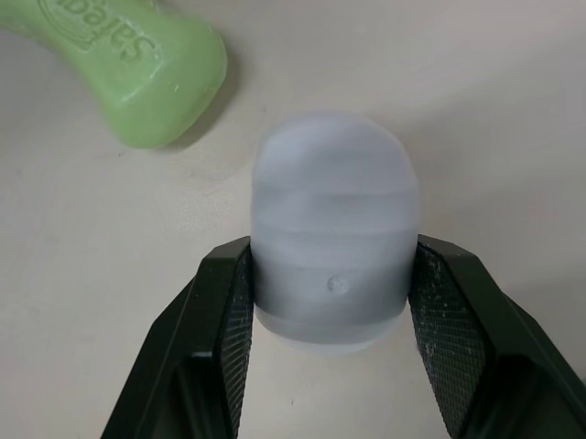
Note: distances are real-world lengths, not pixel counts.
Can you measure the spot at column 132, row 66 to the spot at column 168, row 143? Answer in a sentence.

The direct distance between the spot at column 132, row 66 and the spot at column 168, row 143 works out to 3.3cm.

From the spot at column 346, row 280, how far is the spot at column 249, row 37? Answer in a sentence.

The direct distance between the spot at column 346, row 280 and the spot at column 249, row 37 works out to 9.6cm.

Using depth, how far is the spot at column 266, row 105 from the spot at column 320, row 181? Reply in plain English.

Straight-line distance, the spot at column 266, row 105 to the spot at column 320, row 181: 6.4cm.

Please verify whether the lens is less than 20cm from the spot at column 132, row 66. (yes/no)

yes

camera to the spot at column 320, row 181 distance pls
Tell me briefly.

The depth of the spot at column 320, row 181 is 7.9cm.

